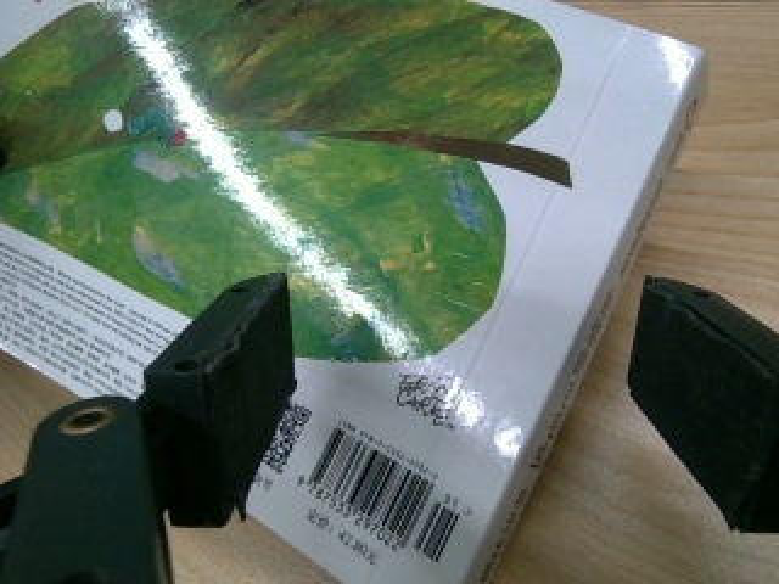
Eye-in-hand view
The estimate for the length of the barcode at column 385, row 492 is 0.8 inches.
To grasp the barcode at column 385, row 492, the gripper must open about 0.5 inches.
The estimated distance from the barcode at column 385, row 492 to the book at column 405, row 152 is 2.8 inches.
